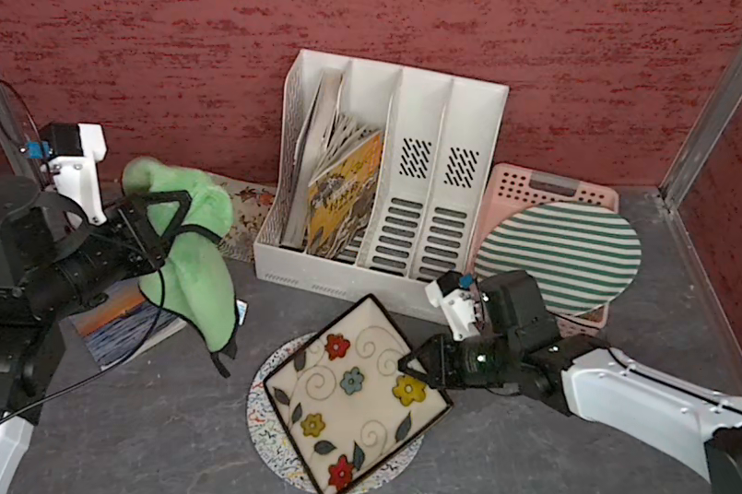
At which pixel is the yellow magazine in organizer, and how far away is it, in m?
(337, 200), 1.011 m
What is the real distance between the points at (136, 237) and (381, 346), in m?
0.454
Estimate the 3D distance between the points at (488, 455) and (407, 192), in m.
0.491
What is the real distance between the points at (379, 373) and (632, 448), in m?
0.369
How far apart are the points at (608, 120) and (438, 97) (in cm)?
34.0
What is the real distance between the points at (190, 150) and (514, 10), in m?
0.594
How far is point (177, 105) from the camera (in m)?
1.127
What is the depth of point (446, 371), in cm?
79.3
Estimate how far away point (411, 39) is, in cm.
103.0
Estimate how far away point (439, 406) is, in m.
0.836
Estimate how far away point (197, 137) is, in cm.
118.1
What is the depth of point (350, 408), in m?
0.901
